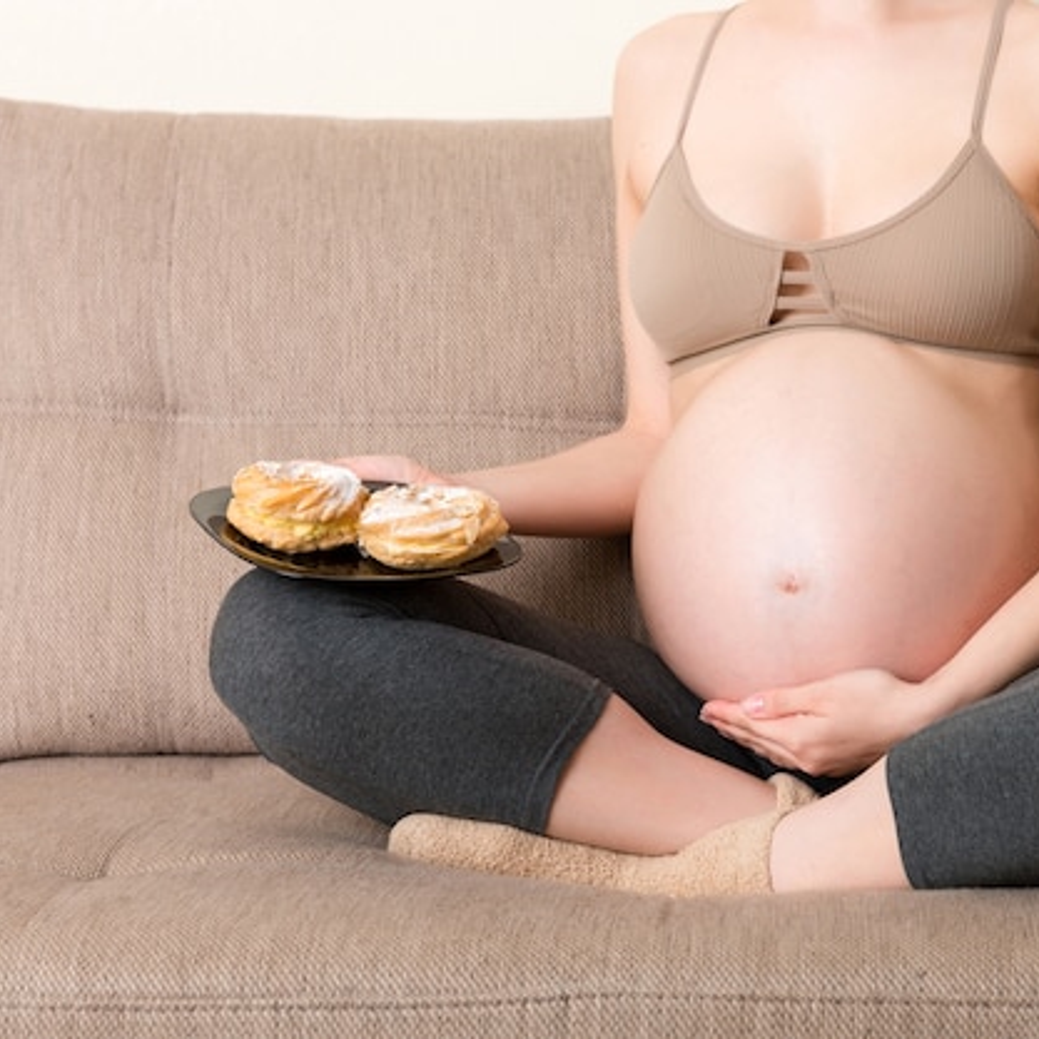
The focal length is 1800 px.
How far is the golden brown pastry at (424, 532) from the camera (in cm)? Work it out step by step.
Edge pixels: (356, 527), (509, 527)
True span ≈ 10.5 cm
Apparent span = 509 − 356 = 153 px
Distance = focal length × true span / apparent span = 1800 × 10.5 / 153 = 123.5 cm
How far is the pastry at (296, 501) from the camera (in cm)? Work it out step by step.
Edge pixels: (227, 507), (363, 506)
True span ≈ 9.4 cm
Apparent span = √((363 − 227)² + (507 − 506)²) = 136 px
Distance = focal length × true span / apparent span = 1800 × 9.4 / 136 = 124.4 cm
